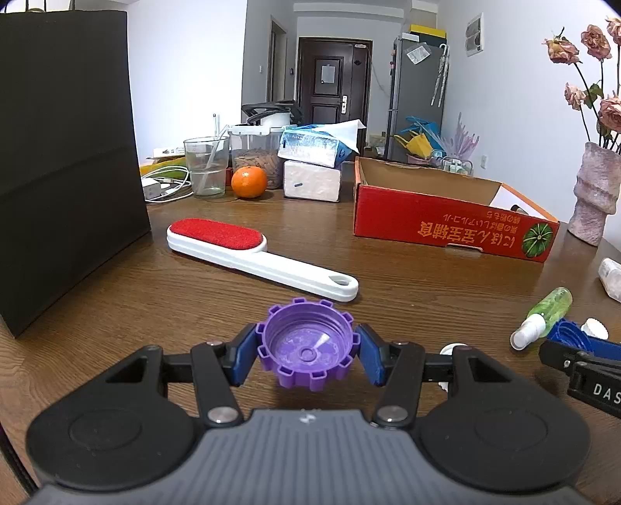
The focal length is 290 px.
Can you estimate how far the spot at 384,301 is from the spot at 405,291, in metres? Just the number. 0.032
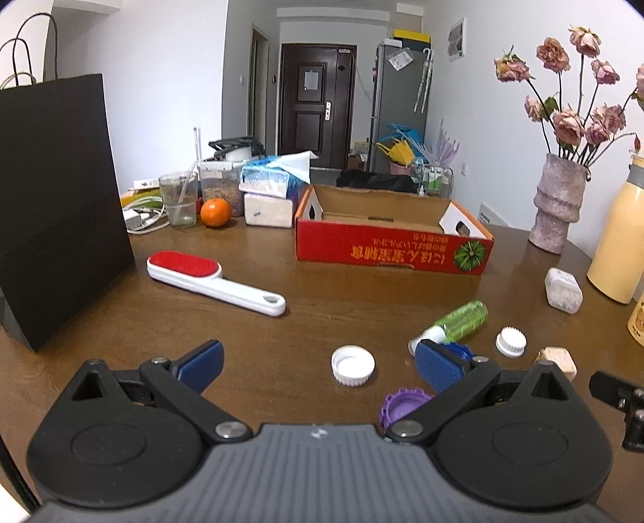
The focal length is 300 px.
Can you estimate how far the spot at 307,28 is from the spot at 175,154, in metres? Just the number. 3.089
